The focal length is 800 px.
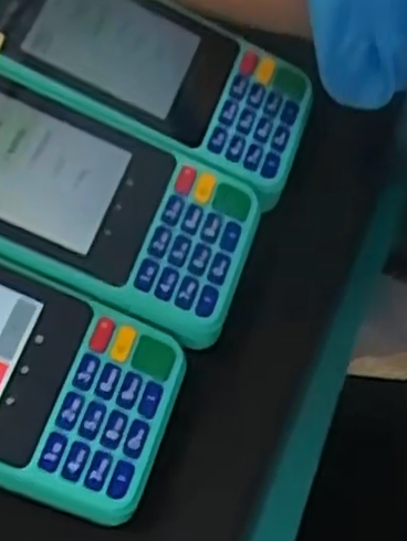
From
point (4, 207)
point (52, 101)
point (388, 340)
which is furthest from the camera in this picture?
point (388, 340)

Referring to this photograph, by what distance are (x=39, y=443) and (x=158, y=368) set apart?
0.175 ft

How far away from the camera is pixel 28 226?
296 millimetres

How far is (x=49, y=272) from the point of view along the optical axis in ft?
0.961

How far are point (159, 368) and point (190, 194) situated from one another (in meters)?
0.074

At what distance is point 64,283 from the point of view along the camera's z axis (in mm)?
294

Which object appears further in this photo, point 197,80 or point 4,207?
point 197,80

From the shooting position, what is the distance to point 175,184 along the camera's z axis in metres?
0.325

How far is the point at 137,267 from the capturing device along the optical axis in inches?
11.88

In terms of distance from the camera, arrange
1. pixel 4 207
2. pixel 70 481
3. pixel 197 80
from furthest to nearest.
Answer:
pixel 197 80
pixel 4 207
pixel 70 481

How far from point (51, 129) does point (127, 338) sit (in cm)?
9.1

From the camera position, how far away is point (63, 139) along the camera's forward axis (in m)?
0.319

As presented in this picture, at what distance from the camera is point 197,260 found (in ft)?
1.018

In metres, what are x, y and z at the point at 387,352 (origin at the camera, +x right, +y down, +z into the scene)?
(0.158, 0.071, 0.683)

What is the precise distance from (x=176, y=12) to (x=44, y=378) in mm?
187

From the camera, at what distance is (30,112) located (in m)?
0.318

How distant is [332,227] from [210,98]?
9.1 centimetres

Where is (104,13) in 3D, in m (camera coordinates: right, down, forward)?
(-0.044, -0.113, 0.362)

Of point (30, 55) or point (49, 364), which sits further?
point (30, 55)

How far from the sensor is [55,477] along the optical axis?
0.261 m

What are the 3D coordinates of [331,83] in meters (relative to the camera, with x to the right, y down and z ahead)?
(0.053, -0.078, 0.341)

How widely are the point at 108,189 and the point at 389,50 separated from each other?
121 mm

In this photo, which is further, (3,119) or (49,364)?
(3,119)
